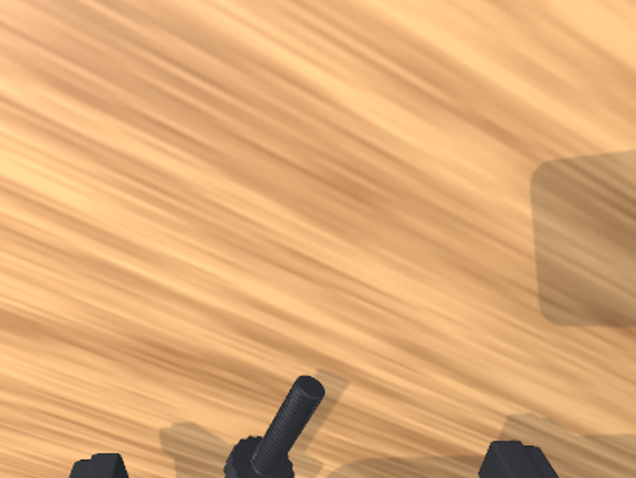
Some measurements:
Q1. What is the depth value of the bolt located at column 260, row 466 in inches?
A1. 5.3 in

Q2. Camera-to-spot at column 338, row 441 range in inches?
A2. 6.1 in

Q3. Give me the direct distance from the bolt located at column 260, row 466 to the spot at column 92, row 122. Use inches.
A3. 4.6 in

Q4. Can you tell how far the spot at column 350, row 419 is from the camera in inches?
A4. 6.0 in

